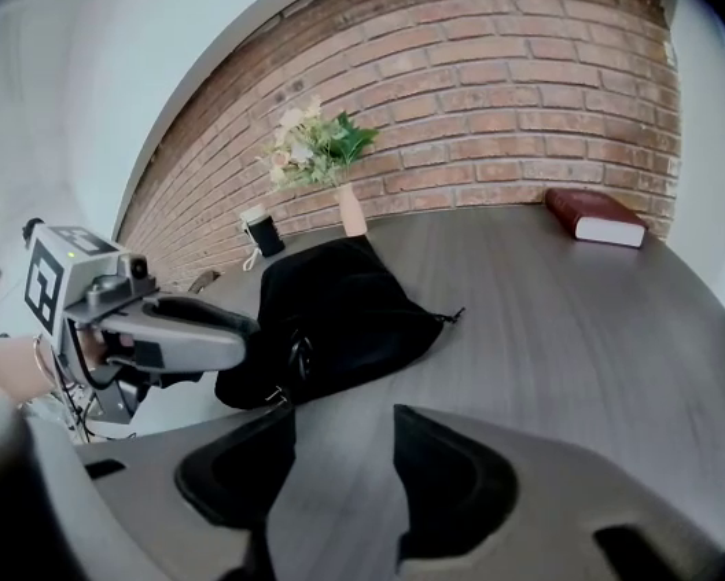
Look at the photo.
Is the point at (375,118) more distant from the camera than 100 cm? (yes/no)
no
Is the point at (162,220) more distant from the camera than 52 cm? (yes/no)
yes
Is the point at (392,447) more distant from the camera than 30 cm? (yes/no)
no
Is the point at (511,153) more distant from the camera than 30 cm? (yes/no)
yes
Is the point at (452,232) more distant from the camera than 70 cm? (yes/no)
no
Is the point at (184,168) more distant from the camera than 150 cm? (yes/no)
no
